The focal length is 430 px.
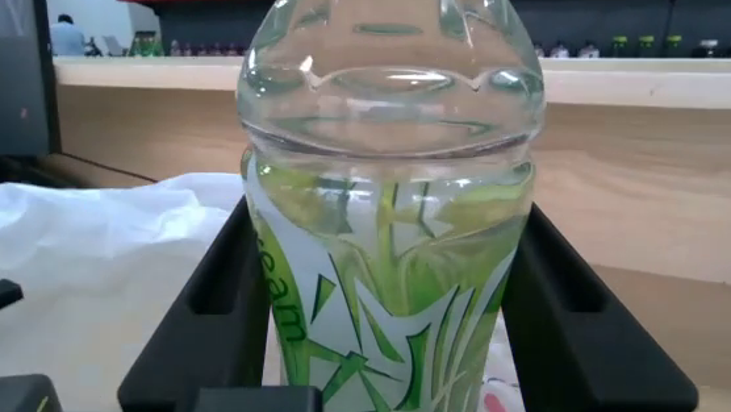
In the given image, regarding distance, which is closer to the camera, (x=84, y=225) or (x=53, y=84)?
(x=84, y=225)

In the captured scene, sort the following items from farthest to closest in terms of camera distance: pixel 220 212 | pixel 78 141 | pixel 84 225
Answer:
pixel 78 141 > pixel 220 212 > pixel 84 225

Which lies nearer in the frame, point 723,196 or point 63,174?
point 723,196

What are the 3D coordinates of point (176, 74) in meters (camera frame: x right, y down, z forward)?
(-0.157, -0.109, 0.348)

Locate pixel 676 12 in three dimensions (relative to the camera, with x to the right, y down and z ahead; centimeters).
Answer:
(109.8, -68.5, 153.4)

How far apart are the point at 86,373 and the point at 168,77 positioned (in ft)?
0.817

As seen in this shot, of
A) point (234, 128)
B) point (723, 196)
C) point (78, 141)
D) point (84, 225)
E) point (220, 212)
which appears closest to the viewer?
point (84, 225)

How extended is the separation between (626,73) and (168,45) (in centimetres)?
211.4

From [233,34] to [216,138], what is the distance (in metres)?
1.701

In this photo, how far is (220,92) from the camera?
42.0cm

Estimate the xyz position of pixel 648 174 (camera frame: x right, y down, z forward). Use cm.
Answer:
(21.9, -2.4, 33.6)

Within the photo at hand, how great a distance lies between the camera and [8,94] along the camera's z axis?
0.346m

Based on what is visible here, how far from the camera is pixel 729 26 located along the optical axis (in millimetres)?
1503

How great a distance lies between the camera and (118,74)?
36.6cm

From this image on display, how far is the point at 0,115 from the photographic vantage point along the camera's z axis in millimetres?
348

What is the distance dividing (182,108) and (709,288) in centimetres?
50.1

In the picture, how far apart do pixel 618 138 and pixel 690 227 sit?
0.295 ft

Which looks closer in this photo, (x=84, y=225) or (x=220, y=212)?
(x=84, y=225)

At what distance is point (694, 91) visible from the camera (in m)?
0.238

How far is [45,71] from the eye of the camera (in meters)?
0.352

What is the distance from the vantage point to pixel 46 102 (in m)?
0.353

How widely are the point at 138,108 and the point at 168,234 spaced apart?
35.5 centimetres

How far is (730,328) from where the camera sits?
11.65 inches
